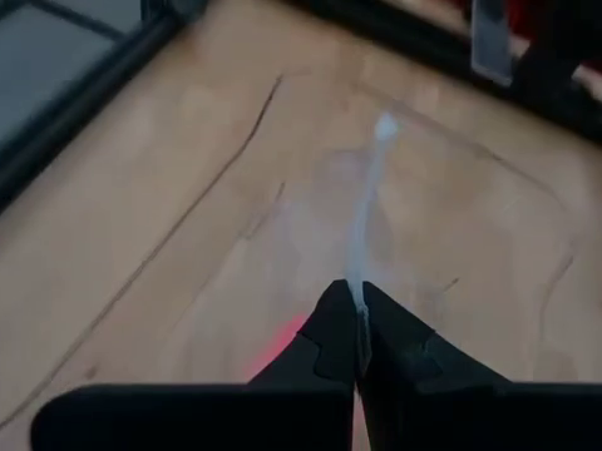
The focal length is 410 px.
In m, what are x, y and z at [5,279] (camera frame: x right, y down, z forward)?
(-0.157, 0.029, 0.220)

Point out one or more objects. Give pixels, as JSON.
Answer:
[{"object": "clear film", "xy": [365, 206]}]

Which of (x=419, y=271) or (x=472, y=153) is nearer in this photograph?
(x=419, y=271)

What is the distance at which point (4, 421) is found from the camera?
186 mm

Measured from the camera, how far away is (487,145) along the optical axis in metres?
0.406

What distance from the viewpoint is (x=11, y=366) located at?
0.198m

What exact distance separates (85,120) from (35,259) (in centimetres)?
11.0

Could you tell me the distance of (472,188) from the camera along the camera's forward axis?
1.190 feet

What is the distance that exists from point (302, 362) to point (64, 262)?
0.710 ft

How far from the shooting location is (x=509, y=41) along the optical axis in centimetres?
49.8

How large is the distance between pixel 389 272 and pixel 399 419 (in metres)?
0.229

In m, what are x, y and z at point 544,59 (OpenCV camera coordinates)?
(0.266, -0.181, 0.431)

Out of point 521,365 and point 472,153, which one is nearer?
point 521,365

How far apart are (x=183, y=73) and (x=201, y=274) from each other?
191mm

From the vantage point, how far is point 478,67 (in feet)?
1.472

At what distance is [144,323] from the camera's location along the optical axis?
226 mm

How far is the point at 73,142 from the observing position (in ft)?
0.919

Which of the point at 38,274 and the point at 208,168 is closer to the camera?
the point at 38,274
